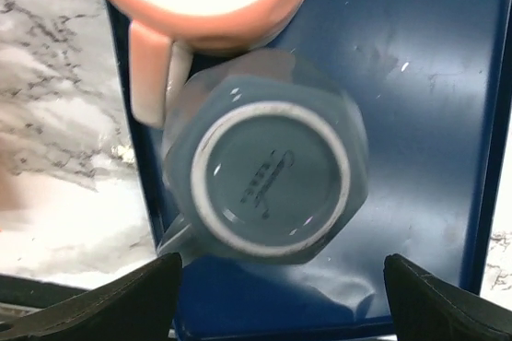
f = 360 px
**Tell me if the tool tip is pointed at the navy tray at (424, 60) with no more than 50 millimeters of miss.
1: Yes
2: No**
2

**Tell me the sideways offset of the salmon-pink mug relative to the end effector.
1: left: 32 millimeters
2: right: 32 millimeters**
1

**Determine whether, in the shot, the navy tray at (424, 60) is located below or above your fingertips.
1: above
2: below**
1

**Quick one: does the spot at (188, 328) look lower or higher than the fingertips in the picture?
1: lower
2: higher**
1

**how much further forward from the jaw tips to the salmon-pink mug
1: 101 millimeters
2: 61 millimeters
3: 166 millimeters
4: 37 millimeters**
4

